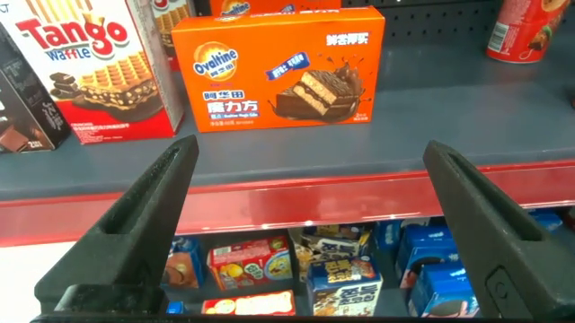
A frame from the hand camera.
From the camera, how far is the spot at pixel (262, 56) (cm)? 25.1 cm
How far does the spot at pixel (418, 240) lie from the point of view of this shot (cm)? 53.8 cm
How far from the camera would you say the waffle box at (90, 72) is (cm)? 25.1 cm
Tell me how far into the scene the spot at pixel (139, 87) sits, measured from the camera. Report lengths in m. 0.261 m
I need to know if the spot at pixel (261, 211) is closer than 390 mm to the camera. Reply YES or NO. YES
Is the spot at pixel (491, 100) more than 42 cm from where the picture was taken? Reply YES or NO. NO
